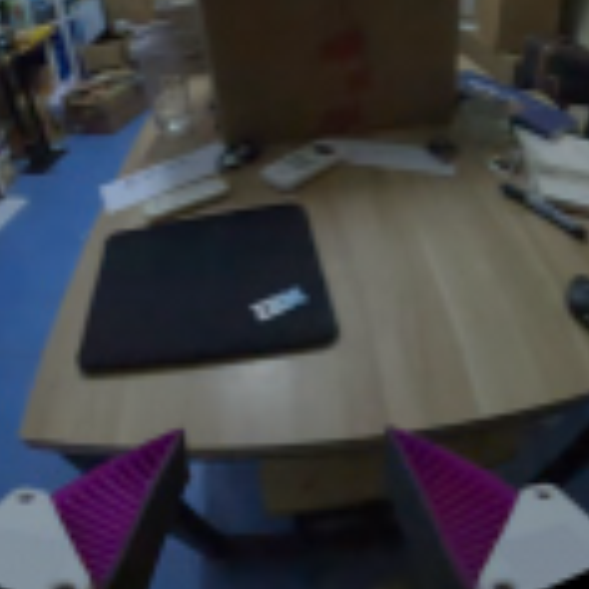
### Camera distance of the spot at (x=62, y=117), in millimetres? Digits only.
2546

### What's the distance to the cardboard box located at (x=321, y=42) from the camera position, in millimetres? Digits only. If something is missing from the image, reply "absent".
564

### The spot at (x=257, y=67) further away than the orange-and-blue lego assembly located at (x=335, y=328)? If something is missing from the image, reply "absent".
absent

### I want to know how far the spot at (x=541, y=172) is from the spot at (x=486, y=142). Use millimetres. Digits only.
123

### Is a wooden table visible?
yes

